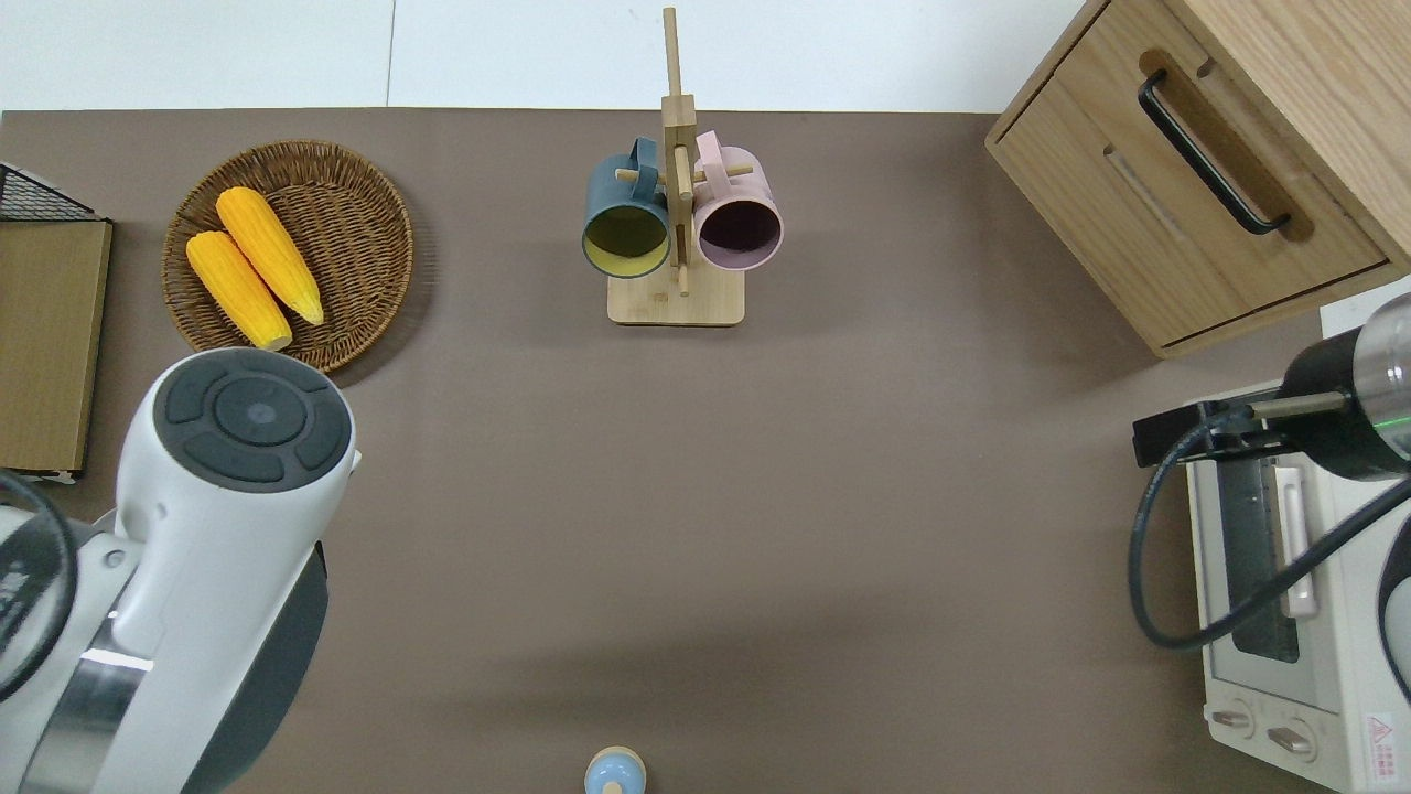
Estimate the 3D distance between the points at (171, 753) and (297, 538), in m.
0.08
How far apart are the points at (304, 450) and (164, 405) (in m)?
0.05
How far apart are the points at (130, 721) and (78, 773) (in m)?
0.02
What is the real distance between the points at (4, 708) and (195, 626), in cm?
5.4
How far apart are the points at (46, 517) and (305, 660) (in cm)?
10.8
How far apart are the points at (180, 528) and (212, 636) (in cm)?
4.1
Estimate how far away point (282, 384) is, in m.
0.31
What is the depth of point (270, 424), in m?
0.29
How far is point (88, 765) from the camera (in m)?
0.26
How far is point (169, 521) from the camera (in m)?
0.27
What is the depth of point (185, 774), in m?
0.27
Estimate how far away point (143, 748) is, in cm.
26.2
